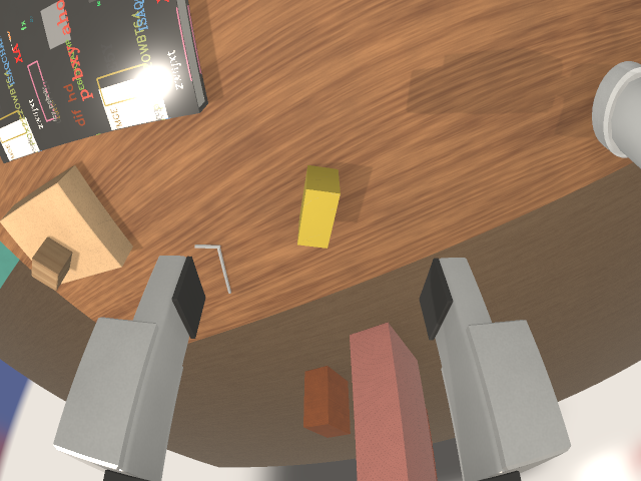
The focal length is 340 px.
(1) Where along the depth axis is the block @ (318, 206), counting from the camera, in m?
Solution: 0.241 metres.
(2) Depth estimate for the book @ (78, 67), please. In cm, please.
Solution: 17.3 centimetres.
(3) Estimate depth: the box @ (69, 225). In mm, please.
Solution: 255 millimetres.
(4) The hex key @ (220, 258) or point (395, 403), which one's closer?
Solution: The hex key @ (220, 258).
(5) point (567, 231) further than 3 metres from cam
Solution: No.
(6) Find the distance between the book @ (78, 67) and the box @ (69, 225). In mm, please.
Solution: 150 millimetres.
